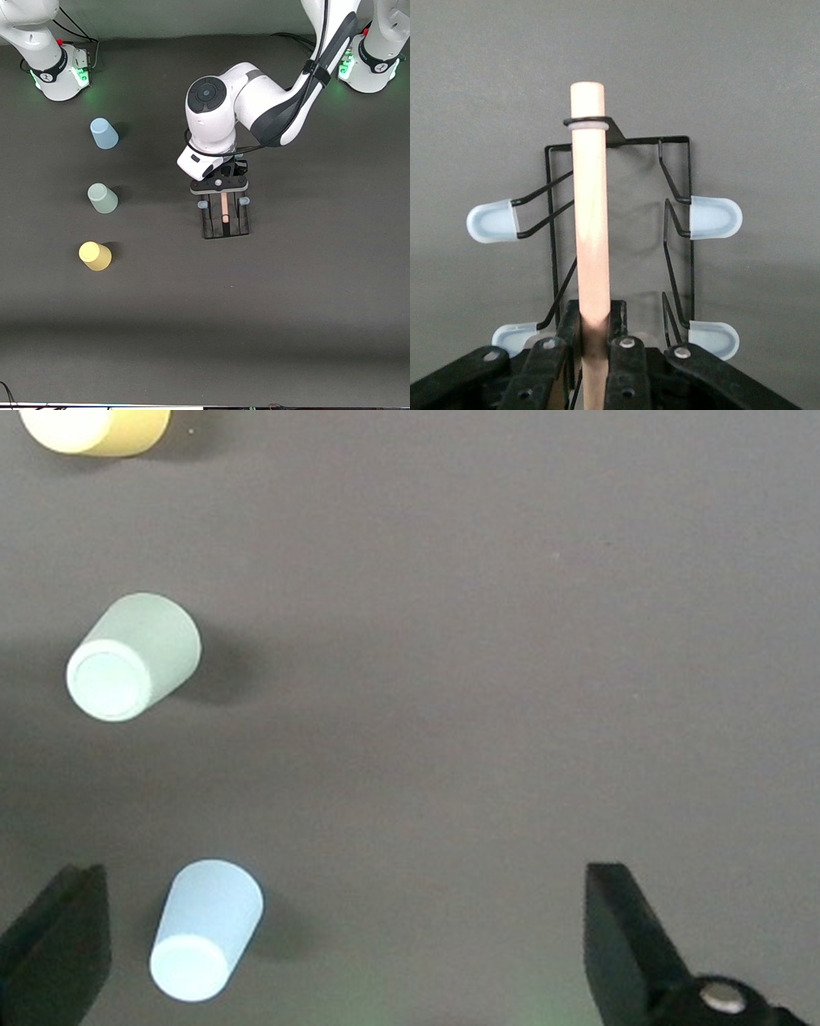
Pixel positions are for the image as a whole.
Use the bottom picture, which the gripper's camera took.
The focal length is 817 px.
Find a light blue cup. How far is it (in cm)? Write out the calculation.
Location: (209, 932)
Opposite edges: (170, 994), (235, 865)
Span in the image = √((235 − 170)² + (994 − 865)²) = 144 px
Actual span ≈ 10.4 cm
Depth = focal length × actual span ÷ span in the image = 817 × 10.4 ÷ 144 = 59.0 cm
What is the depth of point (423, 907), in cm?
65.3
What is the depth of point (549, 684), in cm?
59.7
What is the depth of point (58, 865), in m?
0.657
